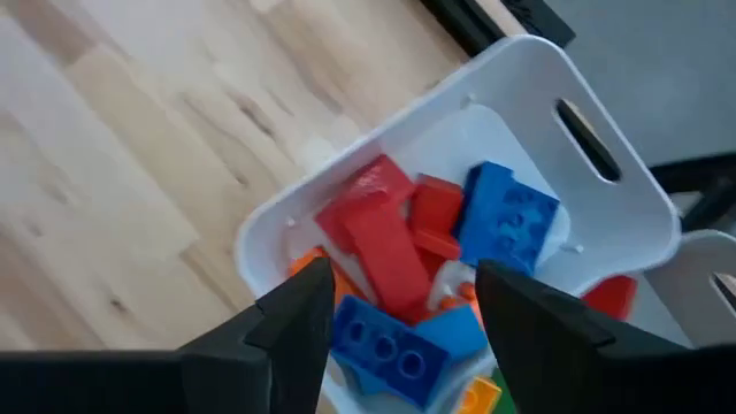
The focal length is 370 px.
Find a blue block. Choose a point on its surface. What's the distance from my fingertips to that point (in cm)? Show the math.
Where the fingertips would meet: at (409, 272), depth ≈ 10.9 cm
Blue block: at (397, 362), depth ≈ 19.9 cm
Ahead = object depth - fingertip depth = 19.9 - 10.9 = 9.0 cm
Right of the fingertips ≈ 0.3 cm
Down from the fingertips ≈ 6.4 cm
Straight-line distance = sqrt(ahead^2 + right^2 + down^2) = sqrt(9.0^2 + 0.3^2 + 6.4^2) = 11.0 cm
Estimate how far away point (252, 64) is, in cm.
26.2
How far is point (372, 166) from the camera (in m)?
0.228
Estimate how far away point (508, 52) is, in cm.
19.4
